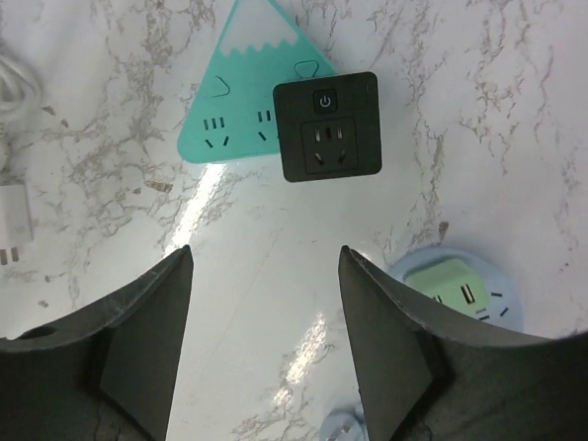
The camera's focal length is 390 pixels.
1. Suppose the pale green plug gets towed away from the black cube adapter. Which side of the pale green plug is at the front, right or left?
right
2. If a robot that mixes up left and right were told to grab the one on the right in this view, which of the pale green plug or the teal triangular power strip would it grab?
the teal triangular power strip
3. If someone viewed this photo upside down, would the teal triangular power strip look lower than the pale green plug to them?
yes
